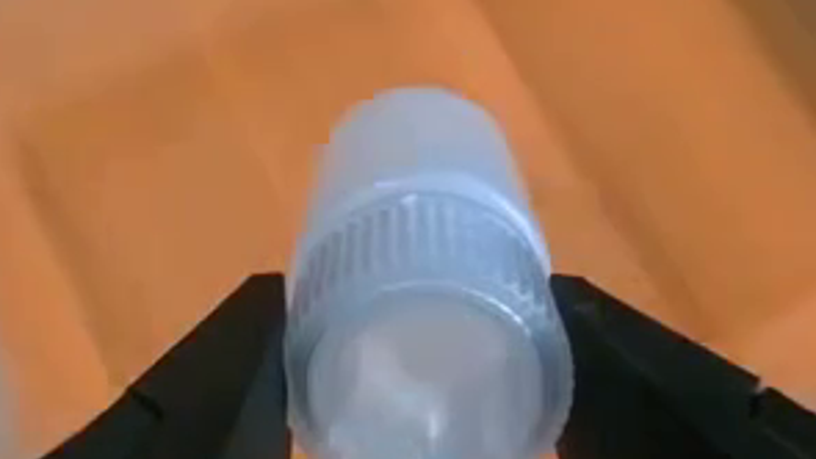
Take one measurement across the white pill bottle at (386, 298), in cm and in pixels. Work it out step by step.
True size ≈ 2.9 cm
Edges: (289, 298), (554, 298)
Apparent size = 554 − 289 = 265 px
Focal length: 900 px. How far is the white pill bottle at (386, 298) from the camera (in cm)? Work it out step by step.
Distance = focal length × true size ÷ apparent size = 900 × 2.9 ÷ 265 = 9.8 cm
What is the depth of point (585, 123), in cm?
28.8
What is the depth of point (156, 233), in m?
0.276
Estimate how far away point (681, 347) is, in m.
0.084
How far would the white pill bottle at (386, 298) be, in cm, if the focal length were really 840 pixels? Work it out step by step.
Distance = focal length × true size ÷ apparent size = 840 × 2.9 ÷ 265 = 9.2 cm
